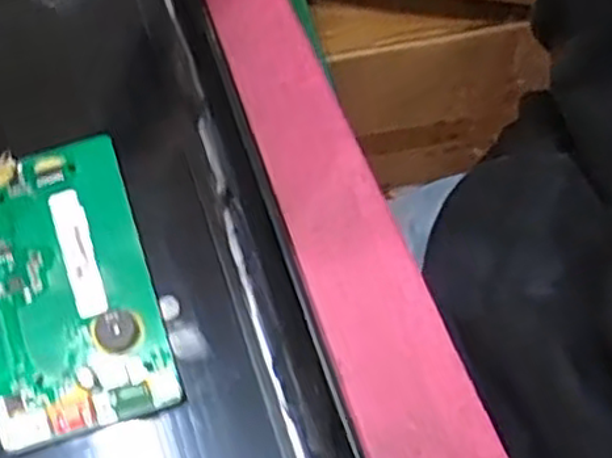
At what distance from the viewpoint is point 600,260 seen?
0.42 m

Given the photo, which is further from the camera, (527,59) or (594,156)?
(527,59)

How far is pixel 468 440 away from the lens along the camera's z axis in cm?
27.2

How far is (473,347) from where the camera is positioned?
18.38 inches

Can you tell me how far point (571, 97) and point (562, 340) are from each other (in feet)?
0.41

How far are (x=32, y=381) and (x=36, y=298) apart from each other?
0.099 feet

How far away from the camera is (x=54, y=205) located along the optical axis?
29.9cm

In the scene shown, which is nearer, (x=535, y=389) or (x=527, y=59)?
(x=535, y=389)

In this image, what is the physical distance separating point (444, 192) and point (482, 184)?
0.03m

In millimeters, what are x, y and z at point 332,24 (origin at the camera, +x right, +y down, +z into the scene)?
(21, -168, 695)

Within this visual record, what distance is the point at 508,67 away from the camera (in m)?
0.75

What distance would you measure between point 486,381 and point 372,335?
0.596 ft

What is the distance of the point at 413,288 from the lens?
0.969 feet

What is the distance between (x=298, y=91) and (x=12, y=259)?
0.13 m

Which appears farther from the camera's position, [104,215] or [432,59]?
[432,59]

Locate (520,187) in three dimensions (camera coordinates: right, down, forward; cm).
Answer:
(12.6, -2.4, 50.0)

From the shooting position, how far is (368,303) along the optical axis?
0.955ft

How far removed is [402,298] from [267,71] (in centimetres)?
10.9

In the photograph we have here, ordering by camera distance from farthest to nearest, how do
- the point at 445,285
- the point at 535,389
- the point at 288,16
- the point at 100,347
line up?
the point at 445,285 → the point at 535,389 → the point at 288,16 → the point at 100,347

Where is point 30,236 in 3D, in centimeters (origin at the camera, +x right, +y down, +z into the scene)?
(-9.9, 0.3, 29.4)

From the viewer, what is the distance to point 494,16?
704 millimetres

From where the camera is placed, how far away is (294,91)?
33.3 centimetres

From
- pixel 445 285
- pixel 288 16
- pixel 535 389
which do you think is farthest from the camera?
pixel 445 285
